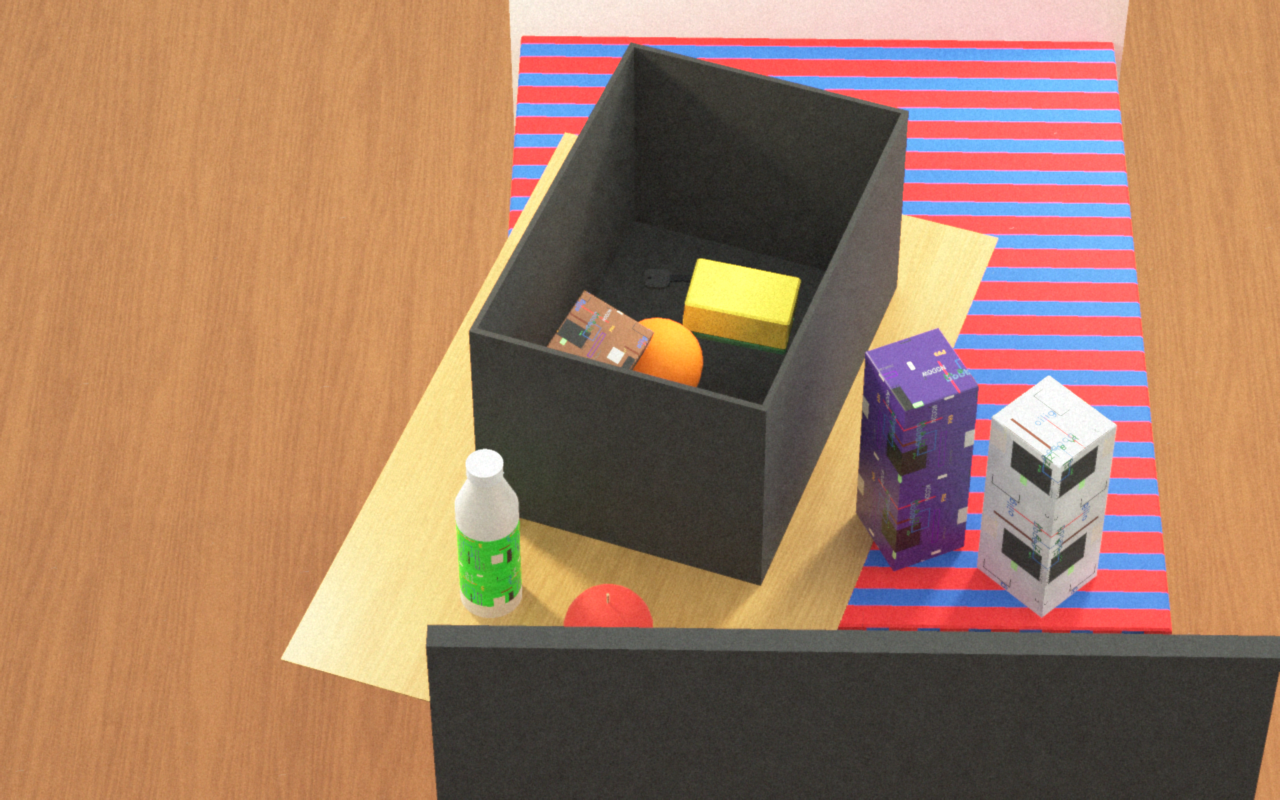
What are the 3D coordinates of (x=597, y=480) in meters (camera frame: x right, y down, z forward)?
(-0.036, 0.068, 3.109)

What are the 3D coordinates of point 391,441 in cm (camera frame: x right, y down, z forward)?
(-28.6, 4.8, 423.7)

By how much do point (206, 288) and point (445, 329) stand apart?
0.975ft

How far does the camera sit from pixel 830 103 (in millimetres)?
3230

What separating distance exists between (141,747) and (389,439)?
507 mm

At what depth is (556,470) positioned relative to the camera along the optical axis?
10.233ft

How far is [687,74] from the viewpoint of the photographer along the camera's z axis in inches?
128.65

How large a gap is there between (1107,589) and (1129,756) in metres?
0.479

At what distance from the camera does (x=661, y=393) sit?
9.841ft

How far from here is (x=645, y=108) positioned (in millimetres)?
3317

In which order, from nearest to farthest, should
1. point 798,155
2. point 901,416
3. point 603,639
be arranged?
point 603,639 → point 901,416 → point 798,155

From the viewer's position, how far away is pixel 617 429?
120.15 inches

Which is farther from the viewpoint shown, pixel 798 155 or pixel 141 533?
pixel 141 533

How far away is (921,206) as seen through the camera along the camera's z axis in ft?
11.303

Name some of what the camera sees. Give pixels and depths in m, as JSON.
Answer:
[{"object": "bottle", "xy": [488, 538], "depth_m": 3.032}, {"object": "box", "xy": [1045, 495], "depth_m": 3.004}]

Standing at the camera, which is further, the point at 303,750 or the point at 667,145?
the point at 303,750

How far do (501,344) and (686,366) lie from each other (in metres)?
0.198

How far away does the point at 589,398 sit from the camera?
3037 millimetres
